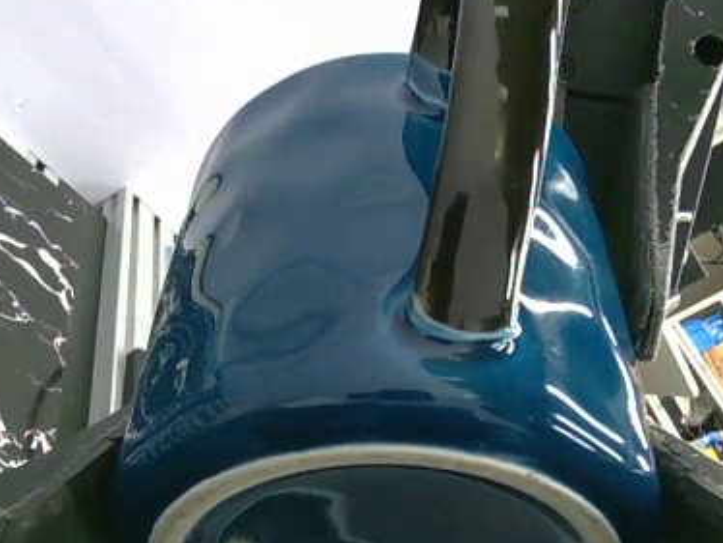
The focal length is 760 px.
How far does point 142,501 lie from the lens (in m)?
0.096

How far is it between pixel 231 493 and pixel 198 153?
0.692 metres

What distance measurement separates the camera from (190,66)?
69.5cm

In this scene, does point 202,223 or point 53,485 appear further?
point 202,223

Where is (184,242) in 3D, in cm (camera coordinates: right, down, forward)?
(-2.8, -0.5, 12.3)

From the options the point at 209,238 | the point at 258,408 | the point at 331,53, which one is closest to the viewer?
the point at 258,408

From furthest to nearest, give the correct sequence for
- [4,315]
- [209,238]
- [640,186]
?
[4,315] > [640,186] > [209,238]

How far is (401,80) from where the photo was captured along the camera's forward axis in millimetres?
129

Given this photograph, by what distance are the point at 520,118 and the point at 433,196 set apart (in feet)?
0.046

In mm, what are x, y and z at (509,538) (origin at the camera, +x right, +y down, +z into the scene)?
(20, 36, 98)

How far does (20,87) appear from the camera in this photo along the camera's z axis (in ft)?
2.222

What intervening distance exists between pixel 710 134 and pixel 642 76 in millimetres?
27

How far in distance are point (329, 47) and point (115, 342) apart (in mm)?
330

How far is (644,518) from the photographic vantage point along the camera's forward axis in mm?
95

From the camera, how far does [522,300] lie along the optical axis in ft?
0.321

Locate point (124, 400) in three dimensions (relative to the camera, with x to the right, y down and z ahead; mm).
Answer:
(-171, 94, 550)

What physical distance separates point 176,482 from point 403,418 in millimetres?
30

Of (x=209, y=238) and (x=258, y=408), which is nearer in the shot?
(x=258, y=408)

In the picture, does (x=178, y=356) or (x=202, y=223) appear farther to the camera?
(x=202, y=223)

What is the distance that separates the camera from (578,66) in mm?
192

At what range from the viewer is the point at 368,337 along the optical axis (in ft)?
0.299

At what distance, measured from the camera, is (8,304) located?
51.1cm
